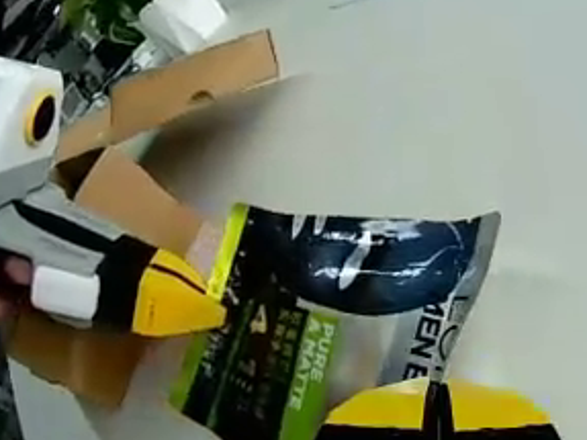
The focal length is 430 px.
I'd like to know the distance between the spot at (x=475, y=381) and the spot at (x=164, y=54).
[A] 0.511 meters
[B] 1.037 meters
[B]
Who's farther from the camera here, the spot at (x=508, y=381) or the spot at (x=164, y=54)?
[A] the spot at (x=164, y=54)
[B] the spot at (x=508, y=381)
[A]
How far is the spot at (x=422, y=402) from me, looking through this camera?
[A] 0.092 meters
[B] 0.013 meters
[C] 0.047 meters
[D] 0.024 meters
[A]
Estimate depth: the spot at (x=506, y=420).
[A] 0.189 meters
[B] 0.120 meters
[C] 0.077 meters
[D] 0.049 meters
[C]
